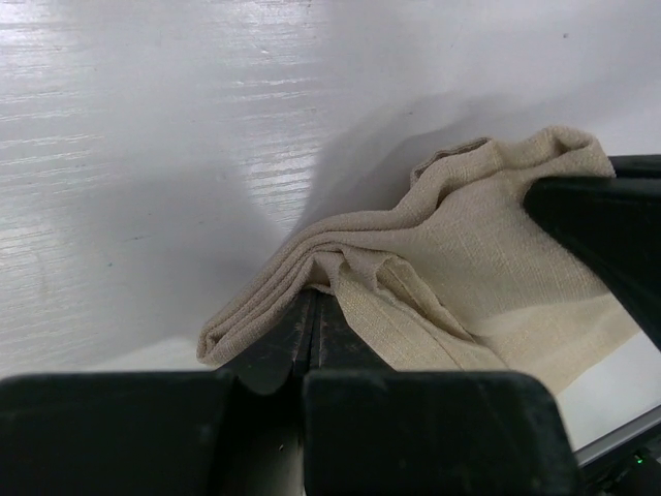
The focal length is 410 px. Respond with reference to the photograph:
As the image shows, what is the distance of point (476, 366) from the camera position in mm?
157

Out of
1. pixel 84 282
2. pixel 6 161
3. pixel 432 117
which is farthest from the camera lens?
pixel 432 117

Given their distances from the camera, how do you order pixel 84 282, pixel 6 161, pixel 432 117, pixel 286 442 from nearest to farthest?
pixel 286 442, pixel 6 161, pixel 84 282, pixel 432 117

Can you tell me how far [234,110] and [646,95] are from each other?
0.610ft

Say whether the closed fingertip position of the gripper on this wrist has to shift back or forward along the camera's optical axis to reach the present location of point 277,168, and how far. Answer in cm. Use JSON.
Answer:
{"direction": "back", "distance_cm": 2.3}

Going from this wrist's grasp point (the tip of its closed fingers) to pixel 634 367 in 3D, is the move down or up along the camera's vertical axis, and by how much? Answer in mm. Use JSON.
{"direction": "down", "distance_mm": 81}

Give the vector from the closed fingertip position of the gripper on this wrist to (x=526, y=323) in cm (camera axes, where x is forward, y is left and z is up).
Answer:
(0.9, -8.2, -1.1)

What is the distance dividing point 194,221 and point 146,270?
22 mm

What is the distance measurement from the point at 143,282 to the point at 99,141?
45mm

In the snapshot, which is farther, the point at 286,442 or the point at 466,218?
the point at 466,218

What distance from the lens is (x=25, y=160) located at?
99mm

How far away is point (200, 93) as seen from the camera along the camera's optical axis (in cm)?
10.8

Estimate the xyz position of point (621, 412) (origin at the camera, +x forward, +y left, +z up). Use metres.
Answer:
(0.389, -0.280, -0.155)

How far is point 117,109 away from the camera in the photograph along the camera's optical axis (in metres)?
0.101

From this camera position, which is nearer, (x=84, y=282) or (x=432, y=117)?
(x=84, y=282)

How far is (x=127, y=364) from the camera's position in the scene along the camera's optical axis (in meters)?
0.138

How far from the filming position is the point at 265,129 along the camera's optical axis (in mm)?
119

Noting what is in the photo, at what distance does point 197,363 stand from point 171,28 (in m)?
0.110

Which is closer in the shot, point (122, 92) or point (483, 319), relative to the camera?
point (122, 92)

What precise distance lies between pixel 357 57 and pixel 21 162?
9.4 cm

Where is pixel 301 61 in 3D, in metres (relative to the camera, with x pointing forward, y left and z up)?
(0.114, 0.009, 0.055)

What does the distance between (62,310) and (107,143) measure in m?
0.054

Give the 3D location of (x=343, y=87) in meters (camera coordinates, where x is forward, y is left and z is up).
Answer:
(0.123, -0.003, 0.051)

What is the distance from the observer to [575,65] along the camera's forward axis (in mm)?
156

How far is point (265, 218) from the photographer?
13.3cm

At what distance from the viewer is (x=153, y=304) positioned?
0.131m

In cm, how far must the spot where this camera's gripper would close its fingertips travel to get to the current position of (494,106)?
9.7
